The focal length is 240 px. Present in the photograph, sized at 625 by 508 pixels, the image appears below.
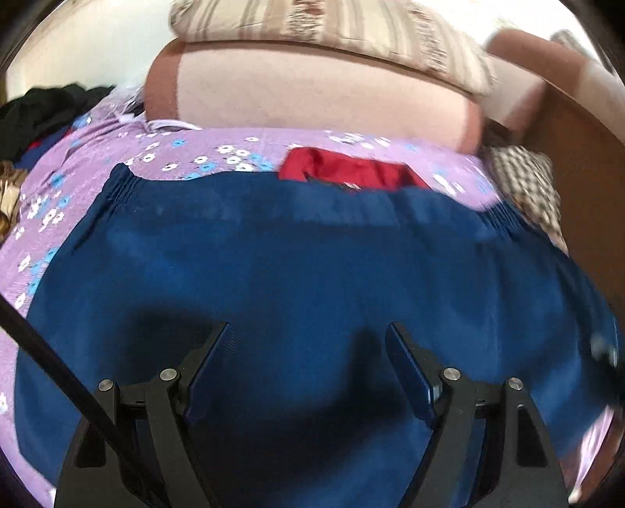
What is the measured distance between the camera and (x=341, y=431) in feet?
0.312

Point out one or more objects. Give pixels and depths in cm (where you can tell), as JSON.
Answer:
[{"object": "purple flowered bed", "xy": [78, 188]}, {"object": "red cloth", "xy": [352, 170], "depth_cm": 25.7}, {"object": "large dark-blue satiny garment", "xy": [297, 274], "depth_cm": 15.1}, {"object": "pink bolster", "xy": [313, 102], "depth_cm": 36.5}]

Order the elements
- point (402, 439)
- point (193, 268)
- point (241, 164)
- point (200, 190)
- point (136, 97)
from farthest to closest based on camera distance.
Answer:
point (136, 97) → point (241, 164) → point (200, 190) → point (193, 268) → point (402, 439)

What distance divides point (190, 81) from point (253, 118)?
147 mm

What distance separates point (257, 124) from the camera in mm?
379

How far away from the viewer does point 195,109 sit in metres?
0.335

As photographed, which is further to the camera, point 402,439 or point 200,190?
point 200,190

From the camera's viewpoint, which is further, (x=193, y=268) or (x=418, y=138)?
(x=418, y=138)

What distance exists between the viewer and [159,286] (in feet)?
0.415

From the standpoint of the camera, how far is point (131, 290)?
0.120m

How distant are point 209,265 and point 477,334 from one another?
198 mm

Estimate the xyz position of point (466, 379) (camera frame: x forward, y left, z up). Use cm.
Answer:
(6.3, -5.4, -4.1)

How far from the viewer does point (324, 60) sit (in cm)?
31.4

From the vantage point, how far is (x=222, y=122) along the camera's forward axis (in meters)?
0.363

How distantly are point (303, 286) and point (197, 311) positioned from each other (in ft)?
0.217

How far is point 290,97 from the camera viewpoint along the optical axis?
352 millimetres

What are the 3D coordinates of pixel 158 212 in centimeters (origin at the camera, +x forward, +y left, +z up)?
(16.4, 12.5, 4.0)

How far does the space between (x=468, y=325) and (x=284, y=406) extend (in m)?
0.140
